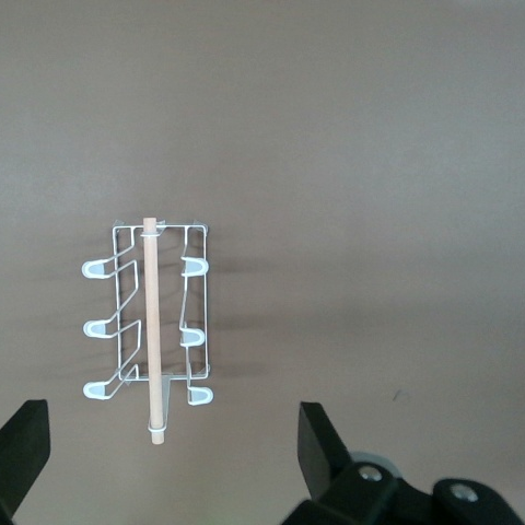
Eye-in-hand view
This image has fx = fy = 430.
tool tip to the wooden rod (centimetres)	29.6
